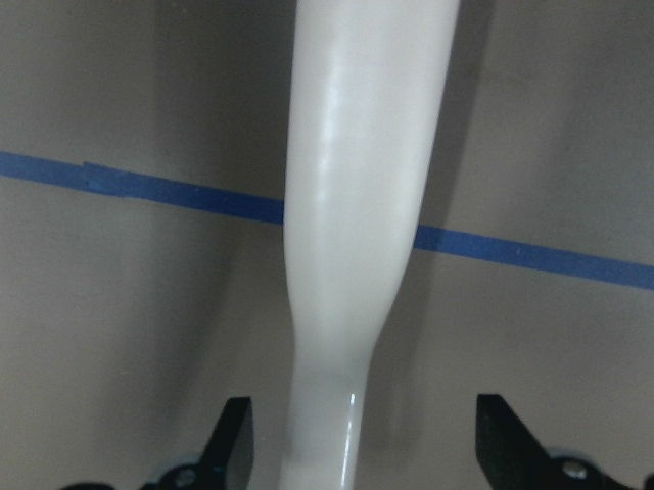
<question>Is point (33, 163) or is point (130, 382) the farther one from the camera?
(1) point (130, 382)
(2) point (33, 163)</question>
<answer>(1) point (130, 382)</answer>
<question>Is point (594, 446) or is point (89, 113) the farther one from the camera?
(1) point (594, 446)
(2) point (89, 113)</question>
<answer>(1) point (594, 446)</answer>
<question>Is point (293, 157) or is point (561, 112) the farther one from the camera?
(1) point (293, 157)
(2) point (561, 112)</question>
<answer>(2) point (561, 112)</answer>
